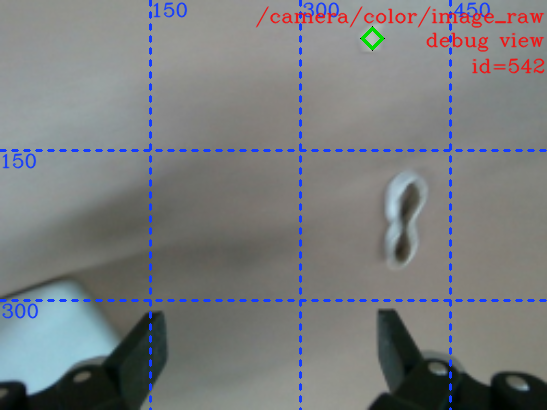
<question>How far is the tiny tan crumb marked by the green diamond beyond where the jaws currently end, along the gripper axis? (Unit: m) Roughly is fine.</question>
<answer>0.09 meters.</answer>
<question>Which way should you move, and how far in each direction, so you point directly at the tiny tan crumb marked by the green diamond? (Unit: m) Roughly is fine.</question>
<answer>Right 0.06 meters, up 0.15 meters.</answer>
